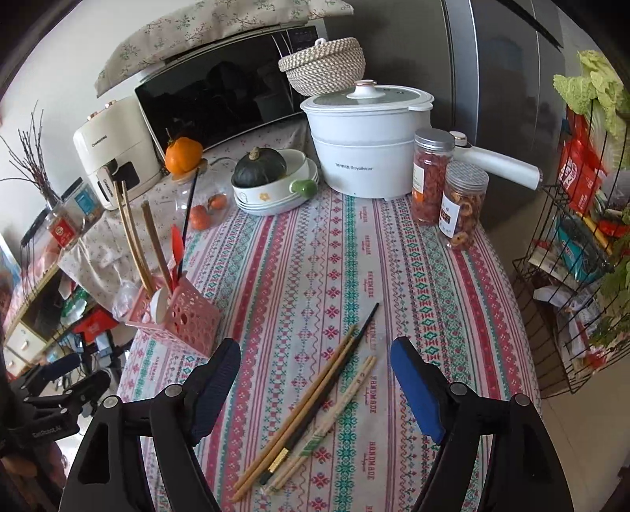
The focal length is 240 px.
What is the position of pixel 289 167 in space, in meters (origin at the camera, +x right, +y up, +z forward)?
(-0.052, 0.205, 0.421)

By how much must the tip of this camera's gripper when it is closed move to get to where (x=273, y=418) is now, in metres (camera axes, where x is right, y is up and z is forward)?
(-0.048, -0.116, 0.098)

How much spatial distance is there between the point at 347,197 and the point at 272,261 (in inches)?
7.47

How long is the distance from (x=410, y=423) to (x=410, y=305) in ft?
0.465

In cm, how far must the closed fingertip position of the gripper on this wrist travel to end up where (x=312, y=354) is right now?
14.8

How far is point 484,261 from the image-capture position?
0.954ft

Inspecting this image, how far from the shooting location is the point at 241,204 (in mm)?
430

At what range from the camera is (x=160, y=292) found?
7.13 inches

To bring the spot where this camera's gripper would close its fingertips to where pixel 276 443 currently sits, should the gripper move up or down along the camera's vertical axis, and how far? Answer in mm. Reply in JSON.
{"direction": "down", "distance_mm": 133}

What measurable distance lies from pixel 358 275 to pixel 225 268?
216 mm

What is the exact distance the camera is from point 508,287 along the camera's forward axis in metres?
0.257

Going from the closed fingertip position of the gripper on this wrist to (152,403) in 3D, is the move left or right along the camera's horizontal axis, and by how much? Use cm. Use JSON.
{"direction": "left", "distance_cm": 5.7}

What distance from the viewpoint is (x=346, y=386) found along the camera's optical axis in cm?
23.6

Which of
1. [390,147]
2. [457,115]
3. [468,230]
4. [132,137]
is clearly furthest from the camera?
[132,137]

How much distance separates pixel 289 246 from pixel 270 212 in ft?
0.286

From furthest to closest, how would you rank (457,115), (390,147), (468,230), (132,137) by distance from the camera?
(132,137), (457,115), (390,147), (468,230)

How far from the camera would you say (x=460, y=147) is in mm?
299

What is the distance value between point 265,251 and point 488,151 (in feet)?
1.347

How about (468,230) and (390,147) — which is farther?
(390,147)

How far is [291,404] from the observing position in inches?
9.25

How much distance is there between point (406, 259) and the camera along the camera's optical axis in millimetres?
324

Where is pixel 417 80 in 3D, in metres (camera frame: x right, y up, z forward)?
(0.246, 0.482, 0.408)

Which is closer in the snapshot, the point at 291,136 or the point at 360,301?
the point at 360,301

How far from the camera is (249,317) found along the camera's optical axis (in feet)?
1.038

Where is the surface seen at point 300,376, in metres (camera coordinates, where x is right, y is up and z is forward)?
(-0.018, -0.110, 0.253)

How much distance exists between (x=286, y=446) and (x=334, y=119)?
418 millimetres

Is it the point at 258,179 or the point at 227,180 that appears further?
the point at 227,180
